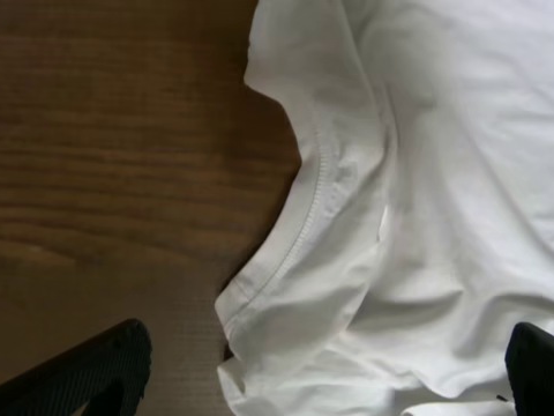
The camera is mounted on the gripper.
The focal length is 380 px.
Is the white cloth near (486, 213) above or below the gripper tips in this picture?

Above

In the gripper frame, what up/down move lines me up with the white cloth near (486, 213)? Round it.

4 cm down

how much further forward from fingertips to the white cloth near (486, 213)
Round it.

Roughly 16 cm

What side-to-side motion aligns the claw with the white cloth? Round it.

11 cm right

